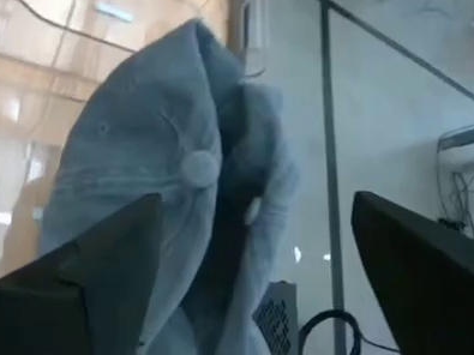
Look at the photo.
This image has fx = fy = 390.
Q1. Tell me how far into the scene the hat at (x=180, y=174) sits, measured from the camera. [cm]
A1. 18 cm

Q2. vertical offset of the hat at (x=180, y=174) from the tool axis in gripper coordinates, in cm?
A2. 2 cm down

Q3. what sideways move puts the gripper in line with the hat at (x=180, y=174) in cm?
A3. 3 cm to the left

